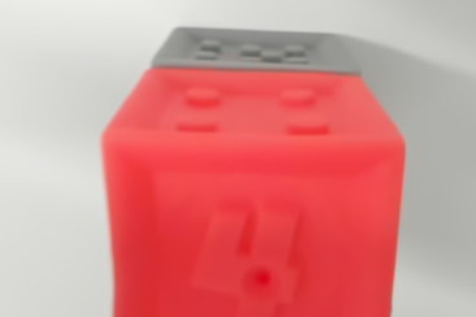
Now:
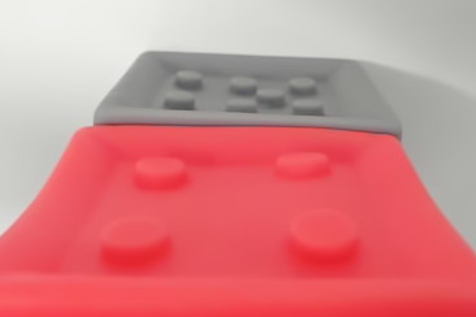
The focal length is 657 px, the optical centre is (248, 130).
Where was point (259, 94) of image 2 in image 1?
[263, 55]
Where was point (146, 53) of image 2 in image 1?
[177, 28]
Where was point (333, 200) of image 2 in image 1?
[311, 105]
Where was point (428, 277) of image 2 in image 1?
[361, 134]
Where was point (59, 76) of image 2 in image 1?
[110, 46]
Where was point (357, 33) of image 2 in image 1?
[336, 13]
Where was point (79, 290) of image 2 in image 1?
[167, 138]
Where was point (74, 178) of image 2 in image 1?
[149, 92]
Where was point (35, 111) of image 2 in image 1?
[92, 73]
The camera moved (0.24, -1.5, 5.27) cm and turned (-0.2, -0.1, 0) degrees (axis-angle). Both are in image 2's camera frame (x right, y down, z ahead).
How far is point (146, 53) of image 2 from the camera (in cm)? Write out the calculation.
Match in image 1: (177, 28)
Lens distortion: small
Without the rotation = (177, 28) rotated by (0.2, 0.1, 0) degrees = (178, 26)
Disparity in x = 178 - 146 = 32 px
Pixels from centre = 178 - 248 = -70 px
Depth = (focal length * move right - pixels from centre * move ahead) / disparity = (657 * 0.24 - (-70) * 5.27) / 32 = (157.68 - (-368.9)) / 32 = 526.58 / 32 = 16.5 cm
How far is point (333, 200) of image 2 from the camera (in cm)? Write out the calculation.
Match in image 1: (311, 105)
Lens distortion: small
Without the rotation = (311, 105) rotated by (0.2, 0.1, 0) degrees = (312, 103)
Disparity in y = 103 - 200 = -97 px
Pixels from centre = 103 - 130 = -27 px
Depth = (focal length * move down - pixels from centre * move ahead) / disparity = (657 * (-1.5) - (-27) * 5.27) / (-97) = (-985.5 - (-142.29)) / (-97) = -843.21 / (-97) = 8.7 cm
